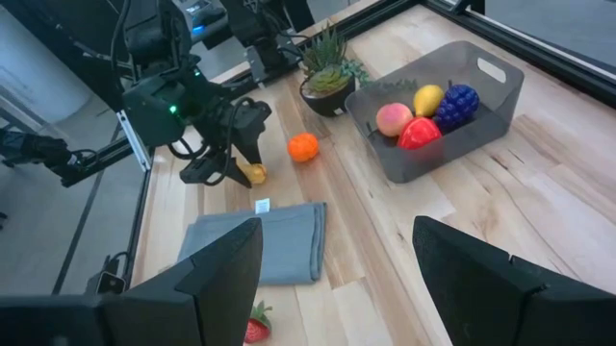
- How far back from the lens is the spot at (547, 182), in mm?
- 356 millimeters
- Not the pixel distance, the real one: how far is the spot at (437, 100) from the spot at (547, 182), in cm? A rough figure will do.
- 18 centimeters
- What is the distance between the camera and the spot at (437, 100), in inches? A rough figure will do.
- 18 inches
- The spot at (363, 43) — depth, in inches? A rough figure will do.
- 28 inches
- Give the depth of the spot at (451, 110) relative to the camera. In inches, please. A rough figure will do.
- 17 inches
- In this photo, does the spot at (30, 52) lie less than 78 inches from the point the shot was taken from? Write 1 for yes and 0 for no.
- 0
